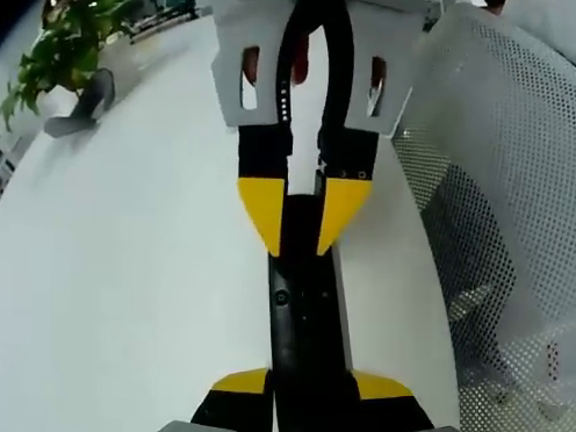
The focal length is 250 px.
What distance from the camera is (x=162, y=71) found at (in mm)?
412

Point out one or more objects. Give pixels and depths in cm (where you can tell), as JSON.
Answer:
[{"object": "white table", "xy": [128, 299], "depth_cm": 14.9}, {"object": "potted green plant", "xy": [64, 50]}, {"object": "white perforated mesh chair", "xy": [546, 217]}]

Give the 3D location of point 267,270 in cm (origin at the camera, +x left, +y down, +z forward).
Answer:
(1.3, 3.3, 15.0)

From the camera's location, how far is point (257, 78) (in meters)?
0.085

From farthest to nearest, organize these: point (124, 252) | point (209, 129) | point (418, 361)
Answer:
point (209, 129) → point (124, 252) → point (418, 361)

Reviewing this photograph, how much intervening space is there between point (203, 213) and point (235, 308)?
7.8 centimetres

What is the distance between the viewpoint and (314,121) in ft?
0.750

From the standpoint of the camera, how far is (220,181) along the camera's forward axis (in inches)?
7.74

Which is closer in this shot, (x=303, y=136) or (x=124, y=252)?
(x=124, y=252)

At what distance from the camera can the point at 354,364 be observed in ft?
0.373

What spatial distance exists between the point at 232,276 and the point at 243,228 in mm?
36

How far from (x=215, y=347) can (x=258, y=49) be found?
0.153m

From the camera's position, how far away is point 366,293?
0.444ft

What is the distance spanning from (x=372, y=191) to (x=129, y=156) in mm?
268

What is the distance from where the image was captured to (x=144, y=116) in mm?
295

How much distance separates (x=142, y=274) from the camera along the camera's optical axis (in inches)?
6.27

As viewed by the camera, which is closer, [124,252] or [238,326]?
[238,326]

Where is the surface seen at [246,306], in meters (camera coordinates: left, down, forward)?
(0.026, 0.053, 0.139)
